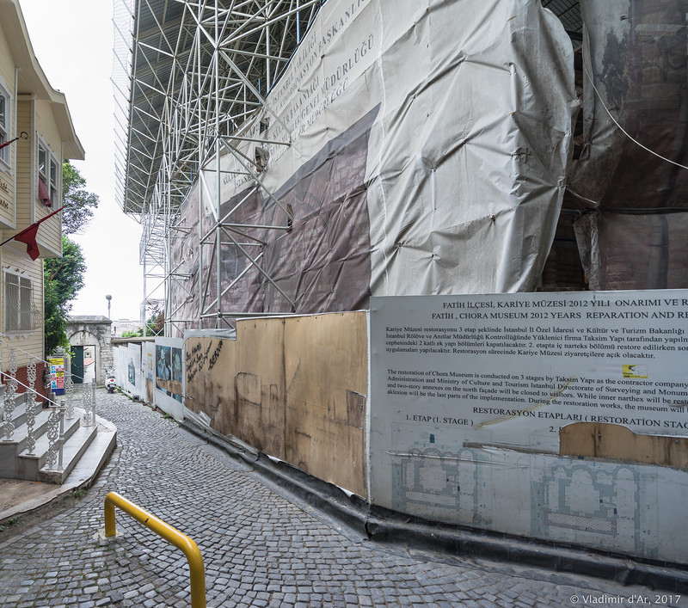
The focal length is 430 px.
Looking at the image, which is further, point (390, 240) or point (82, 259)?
point (82, 259)

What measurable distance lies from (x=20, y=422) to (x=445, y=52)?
30.5ft

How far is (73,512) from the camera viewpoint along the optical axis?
5.45 metres

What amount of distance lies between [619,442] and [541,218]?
7.88 feet

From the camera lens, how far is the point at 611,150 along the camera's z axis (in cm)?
487

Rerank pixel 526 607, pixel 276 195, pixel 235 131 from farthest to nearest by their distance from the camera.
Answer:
pixel 235 131 → pixel 276 195 → pixel 526 607

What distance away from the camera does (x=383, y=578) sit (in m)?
3.85

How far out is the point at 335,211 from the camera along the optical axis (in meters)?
8.36

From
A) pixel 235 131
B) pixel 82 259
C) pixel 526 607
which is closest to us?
pixel 526 607

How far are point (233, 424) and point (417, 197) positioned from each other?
5.65 m

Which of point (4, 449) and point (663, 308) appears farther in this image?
point (4, 449)

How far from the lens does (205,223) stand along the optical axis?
1633 cm

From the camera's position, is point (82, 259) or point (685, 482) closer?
point (685, 482)

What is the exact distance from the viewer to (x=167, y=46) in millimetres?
17250

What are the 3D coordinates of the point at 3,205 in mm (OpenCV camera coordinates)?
(-7060, -2048, 8875)

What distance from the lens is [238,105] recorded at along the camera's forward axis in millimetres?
18734

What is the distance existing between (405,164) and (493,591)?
5310mm

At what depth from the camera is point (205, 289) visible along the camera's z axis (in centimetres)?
1139

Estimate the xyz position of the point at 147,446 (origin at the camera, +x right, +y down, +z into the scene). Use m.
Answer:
(-4.32, 3.14, 9.41)

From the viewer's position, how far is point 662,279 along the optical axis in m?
4.76

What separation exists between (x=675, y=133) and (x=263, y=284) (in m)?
9.02

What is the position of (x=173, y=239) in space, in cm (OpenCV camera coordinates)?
(-904, -341, 2269)

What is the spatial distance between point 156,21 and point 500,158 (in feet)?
51.1
